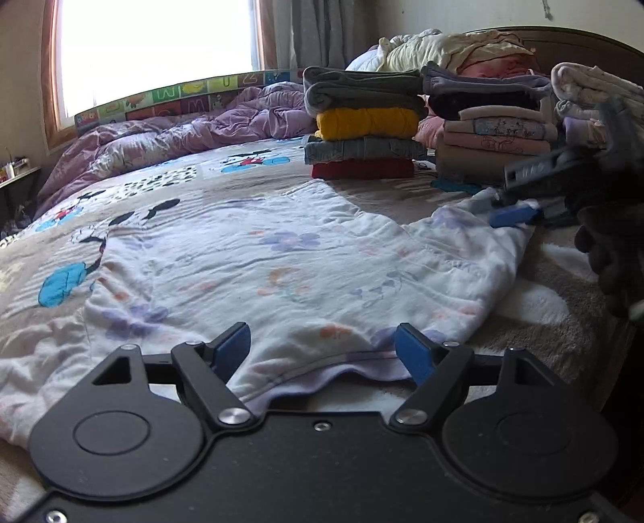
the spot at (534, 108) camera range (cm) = 41.1
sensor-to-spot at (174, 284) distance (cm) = 22.5
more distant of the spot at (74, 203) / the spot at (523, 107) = spot at (74, 203)
